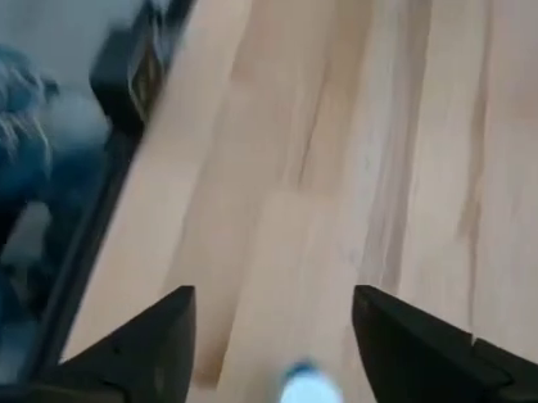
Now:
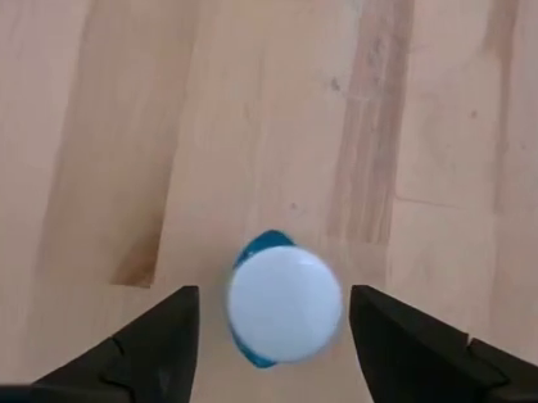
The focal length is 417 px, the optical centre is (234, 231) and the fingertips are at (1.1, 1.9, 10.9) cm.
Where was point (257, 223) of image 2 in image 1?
[294, 352]
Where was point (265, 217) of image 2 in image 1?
[299, 348]
